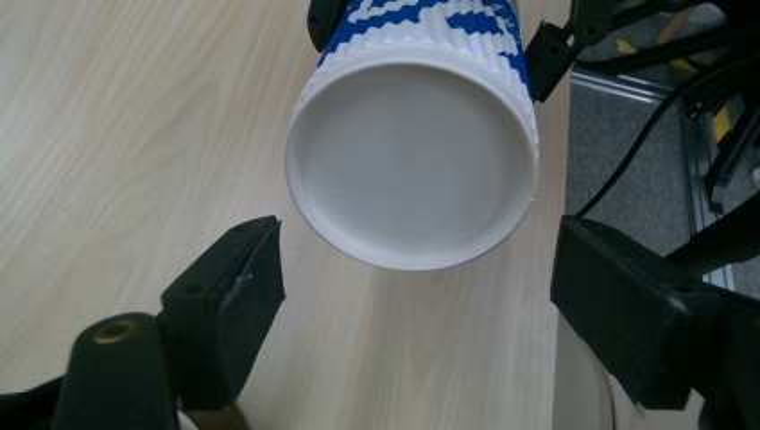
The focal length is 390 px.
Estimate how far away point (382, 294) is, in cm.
21.3
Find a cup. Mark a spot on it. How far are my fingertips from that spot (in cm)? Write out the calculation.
Where the fingertips would meet: at (413, 241), depth ≈ 11.4 cm
Cup: at (413, 147), depth ≈ 7.7 cm
Ahead = object depth - fingertip depth = 7.7 - 11.4 = -3.7 cm
Right of the fingertips ≈ -0.3 cm
Down from the fingertips ≈ -2.1 cm
Straight-line distance = √(ahead² + right² + down²) = √((-3.7)² + (-0.3)² + (-2.1)²) = 4.3 cm
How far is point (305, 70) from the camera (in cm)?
26.6
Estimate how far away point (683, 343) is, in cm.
6.3
